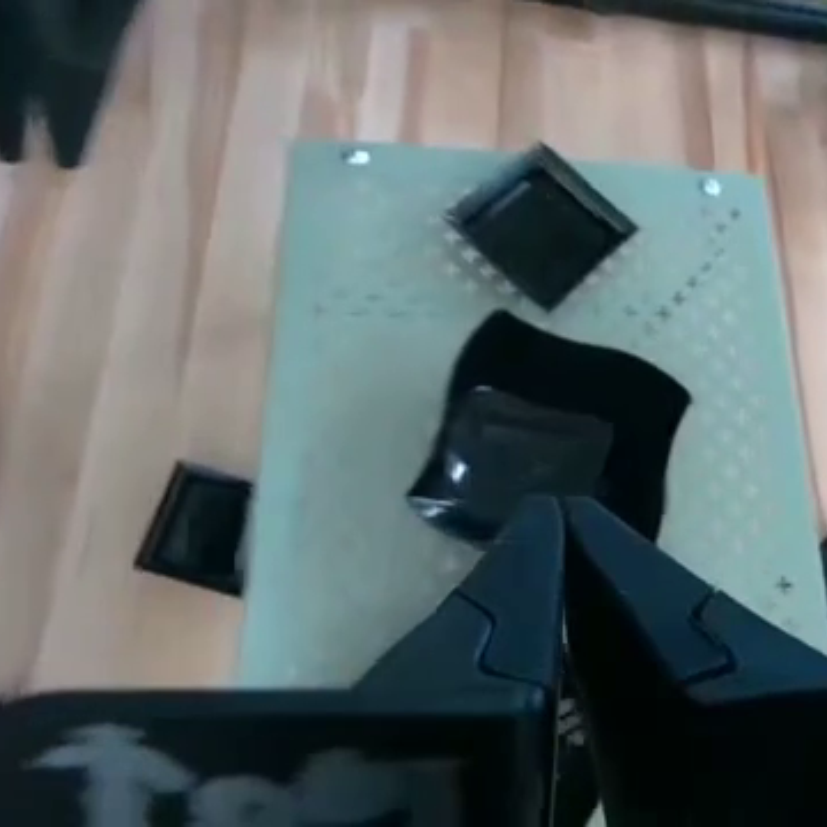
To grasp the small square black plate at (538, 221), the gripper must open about six centimetres.
